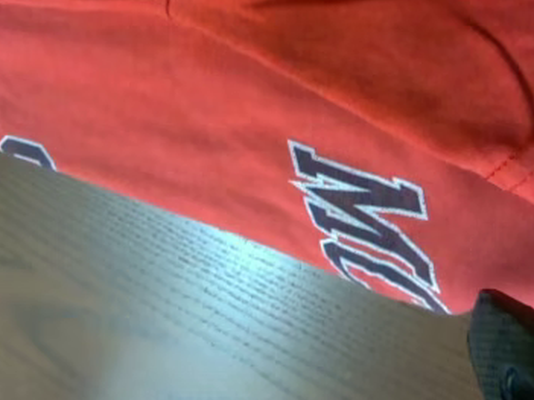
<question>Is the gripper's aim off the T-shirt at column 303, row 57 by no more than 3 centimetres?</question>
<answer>no</answer>
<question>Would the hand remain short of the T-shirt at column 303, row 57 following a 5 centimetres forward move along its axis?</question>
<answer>yes</answer>
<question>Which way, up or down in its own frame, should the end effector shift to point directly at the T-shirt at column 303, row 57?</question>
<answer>up</answer>
